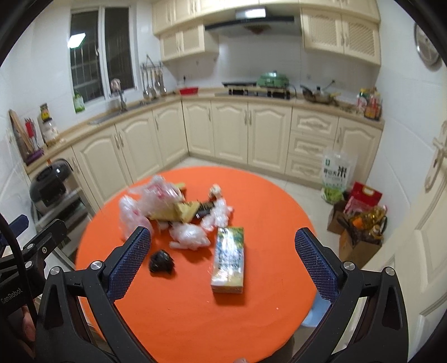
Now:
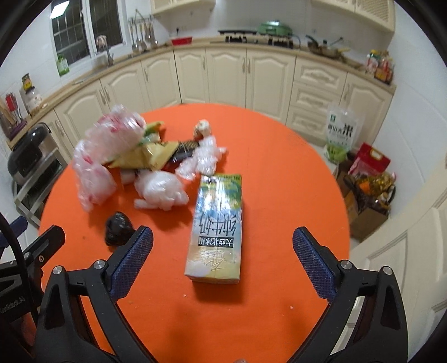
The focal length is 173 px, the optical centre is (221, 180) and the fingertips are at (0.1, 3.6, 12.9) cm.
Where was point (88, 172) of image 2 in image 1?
[137, 221]
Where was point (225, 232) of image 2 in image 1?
[234, 261]
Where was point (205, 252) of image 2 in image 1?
[222, 272]
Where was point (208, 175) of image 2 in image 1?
[222, 227]
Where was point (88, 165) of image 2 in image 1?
[136, 216]
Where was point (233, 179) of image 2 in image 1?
[238, 230]
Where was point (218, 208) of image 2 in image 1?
[229, 247]
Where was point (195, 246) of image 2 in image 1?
[216, 269]
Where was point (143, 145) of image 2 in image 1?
[175, 205]
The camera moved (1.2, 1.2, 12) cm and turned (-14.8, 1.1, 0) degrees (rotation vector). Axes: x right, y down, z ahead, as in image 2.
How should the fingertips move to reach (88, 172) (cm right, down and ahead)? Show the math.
In image 1: (137, 221)
Lens distortion: too large to triangulate
Depth by eye ~ 18.5 cm
Right of the camera ~ -18.1 cm
Down from the camera ~ -1.0 cm
Offset = (right, down, depth) - fingertips = (-18.1, -1.0, 18.5) - (0.1, 3.6, 12.9) = (-18.2, -4.6, 5.6) cm
Between the fingers? no
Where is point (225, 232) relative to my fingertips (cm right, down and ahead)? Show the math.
In image 1: (234, 261)
Lens distortion: too large to triangulate
Depth by eye ~ 15.3 cm
Right of the camera ~ 0.4 cm
Down from the camera ~ 4.8 cm
Offset = (right, down, depth) - fingertips = (0.4, 4.8, 15.3) - (0.1, 3.6, 12.9) = (0.3, 1.2, 2.4) cm
Between the fingers? no
